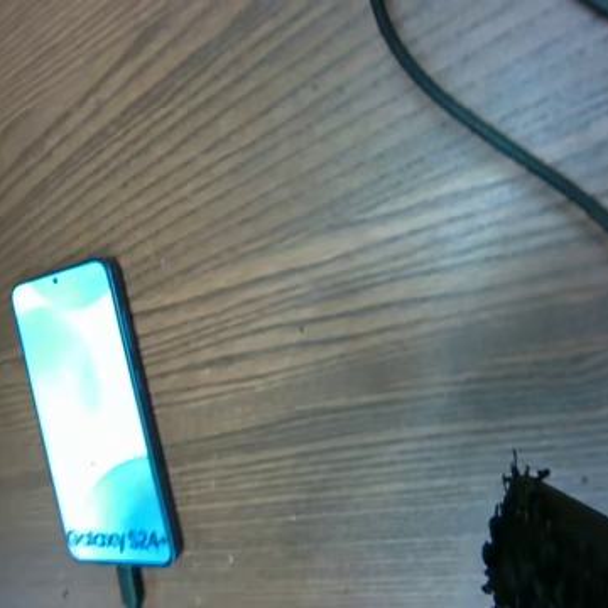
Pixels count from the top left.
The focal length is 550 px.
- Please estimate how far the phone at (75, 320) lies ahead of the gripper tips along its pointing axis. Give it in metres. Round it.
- 0.18 m in the pointing direction.
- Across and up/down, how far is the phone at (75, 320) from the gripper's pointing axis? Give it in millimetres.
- Move 85 mm to the left and 56 mm down.
